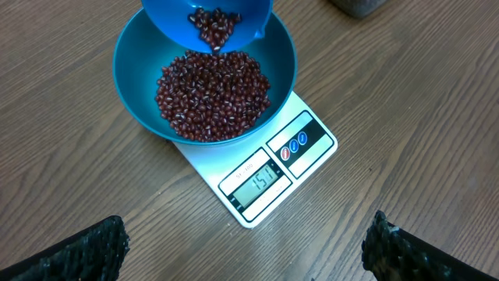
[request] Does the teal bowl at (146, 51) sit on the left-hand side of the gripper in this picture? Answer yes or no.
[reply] yes
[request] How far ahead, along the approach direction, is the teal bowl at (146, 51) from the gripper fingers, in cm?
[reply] 21.0
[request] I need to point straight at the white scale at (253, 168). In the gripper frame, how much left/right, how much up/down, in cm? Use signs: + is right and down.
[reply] 0.4, 8.3
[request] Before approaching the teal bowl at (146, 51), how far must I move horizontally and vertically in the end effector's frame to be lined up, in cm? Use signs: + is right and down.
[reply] -11.0, -4.1
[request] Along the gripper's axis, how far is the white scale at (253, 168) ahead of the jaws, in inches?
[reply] 6.9
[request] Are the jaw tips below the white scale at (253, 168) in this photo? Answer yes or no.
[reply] yes
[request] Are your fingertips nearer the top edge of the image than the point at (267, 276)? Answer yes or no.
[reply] yes
